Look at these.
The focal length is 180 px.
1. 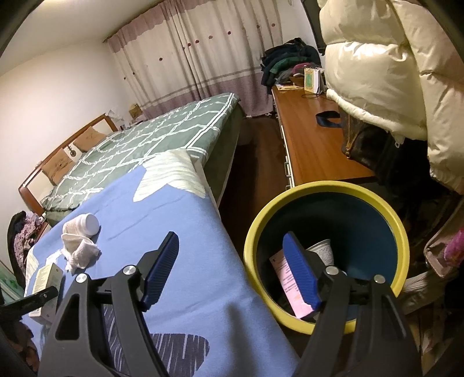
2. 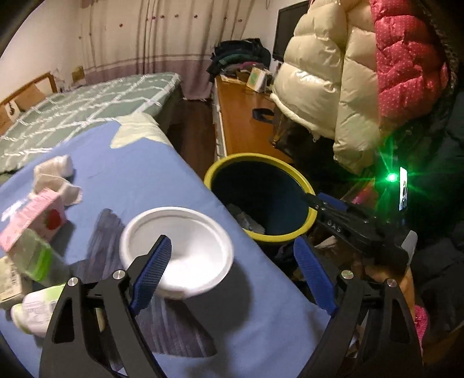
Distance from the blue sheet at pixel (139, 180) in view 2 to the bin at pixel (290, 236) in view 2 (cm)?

25.6cm

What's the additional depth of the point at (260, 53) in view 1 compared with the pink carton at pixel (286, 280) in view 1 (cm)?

180.9cm

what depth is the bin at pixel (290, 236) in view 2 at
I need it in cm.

27.6cm

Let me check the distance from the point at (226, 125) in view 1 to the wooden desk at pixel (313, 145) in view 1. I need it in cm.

84.9cm

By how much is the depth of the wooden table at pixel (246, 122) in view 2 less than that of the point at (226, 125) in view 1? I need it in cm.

45.0cm

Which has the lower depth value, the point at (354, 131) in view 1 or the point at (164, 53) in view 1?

the point at (354, 131) in view 1

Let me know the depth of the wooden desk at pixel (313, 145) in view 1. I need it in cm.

58.5cm

